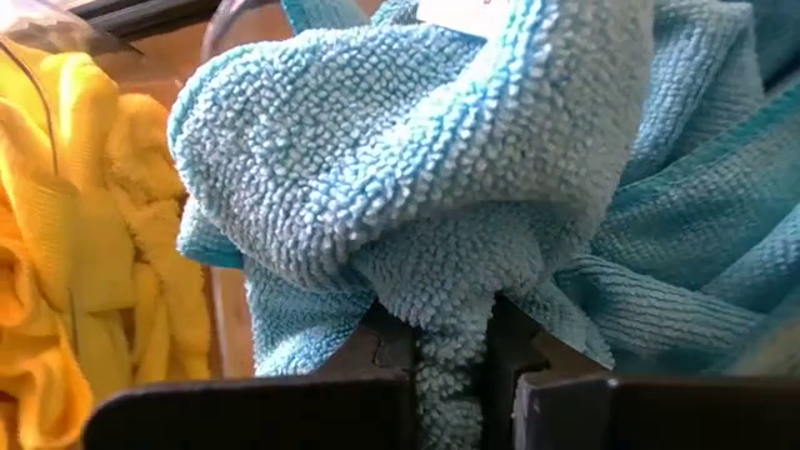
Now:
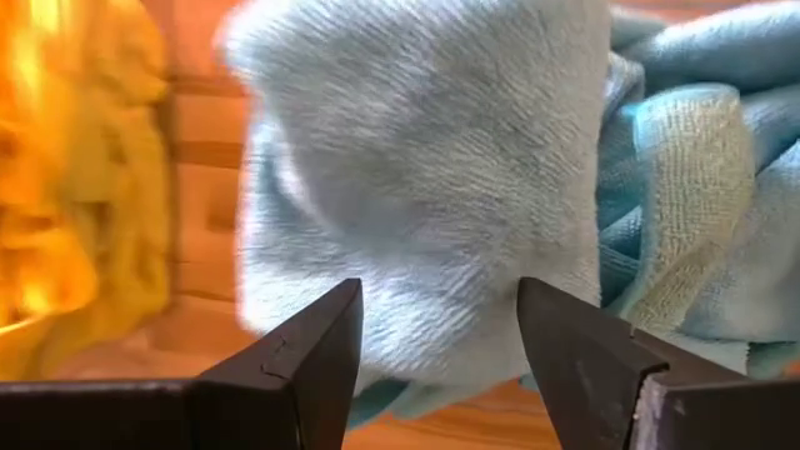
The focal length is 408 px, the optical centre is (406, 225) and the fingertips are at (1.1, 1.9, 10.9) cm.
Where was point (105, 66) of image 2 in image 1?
[120, 167]
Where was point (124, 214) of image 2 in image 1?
[151, 317]
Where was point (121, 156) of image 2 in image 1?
[144, 256]
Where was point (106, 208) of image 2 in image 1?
[133, 314]
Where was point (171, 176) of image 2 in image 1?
[204, 266]
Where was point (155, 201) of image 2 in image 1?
[190, 296]
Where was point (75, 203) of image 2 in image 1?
[91, 313]
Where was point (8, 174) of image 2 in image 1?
[6, 292]
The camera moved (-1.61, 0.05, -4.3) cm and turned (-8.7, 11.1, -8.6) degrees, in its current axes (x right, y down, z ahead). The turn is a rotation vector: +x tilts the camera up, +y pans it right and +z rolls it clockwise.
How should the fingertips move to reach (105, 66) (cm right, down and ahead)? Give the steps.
In image 1: (120, 167)
Lens distortion: small
Without the rotation = (120, 167) rotated by (8.7, -11.1, 8.6) degrees = (-16, 25)
Parallax in x = -16 - 105 = -121 px
Pixels from centre = -16 - 406 = -422 px
Depth = (focal length * move right - pixels from centre * move ahead) / parallax = (408 * (-1.61) - (-422) * (-4.3)) / (-121) = (-656.88 - 1814.6) / (-121) = -2471.48 / (-121) = 20.4 cm
Right of the camera ≈ -15.3 cm
Down from the camera ≈ -8.1 cm
Offset = (right, down, depth) - fingertips = (-15.3, -8.1, 20.4) - (1.1, 1.9, 10.9) = (-16.4, -10.0, 9.5) cm
If I closed now, would that point be between the fingertips? no
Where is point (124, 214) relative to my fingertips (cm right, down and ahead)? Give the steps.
In image 1: (151, 317)
Lens distortion: small
Without the rotation = (151, 317) rotated by (8.7, -11.1, 8.6) degrees = (22, 212)
Parallax in x = 22 - 124 = -102 px
Pixels from centre = 22 - 406 = -384 px
Depth = (focal length * move right - pixels from centre * move ahead) / parallax = (408 * (-1.61) - (-384) * (-4.3)) / (-102) = (-656.88 - 1651.2) / (-102) = -2308.08 / (-102) = 22.6 cm
Right of the camera ≈ -15.8 cm
Down from the camera ≈ -0.6 cm
Offset = (right, down, depth) - fingertips = (-15.8, -0.6, 22.6) - (1.1, 1.9, 10.9) = (-16.9, -2.5, 11.7) cm
If I closed now, would that point be between the fingertips? no
